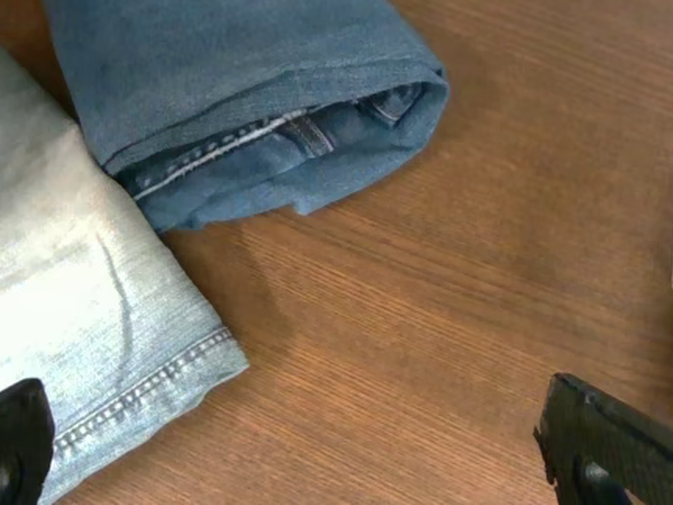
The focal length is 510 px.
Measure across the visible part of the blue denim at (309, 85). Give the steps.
Real size ≈ 20.6 cm
Edges: (69, 85), (445, 85)
Apparent size = 445 − 69 = 376 px
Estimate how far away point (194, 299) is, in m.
0.249
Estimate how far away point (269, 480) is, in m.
0.254
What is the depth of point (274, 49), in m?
0.260
